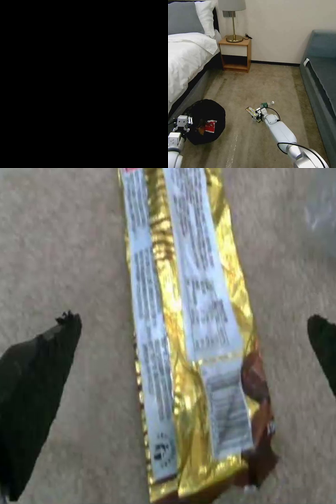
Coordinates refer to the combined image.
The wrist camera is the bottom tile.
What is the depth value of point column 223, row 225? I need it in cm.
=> 17.0
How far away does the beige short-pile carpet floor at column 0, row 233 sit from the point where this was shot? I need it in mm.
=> 169
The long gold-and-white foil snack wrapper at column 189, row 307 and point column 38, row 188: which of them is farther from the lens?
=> point column 38, row 188
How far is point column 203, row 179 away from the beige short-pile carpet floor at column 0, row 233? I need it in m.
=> 0.128
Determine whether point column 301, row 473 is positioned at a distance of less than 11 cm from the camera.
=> No
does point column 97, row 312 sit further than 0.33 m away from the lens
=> No
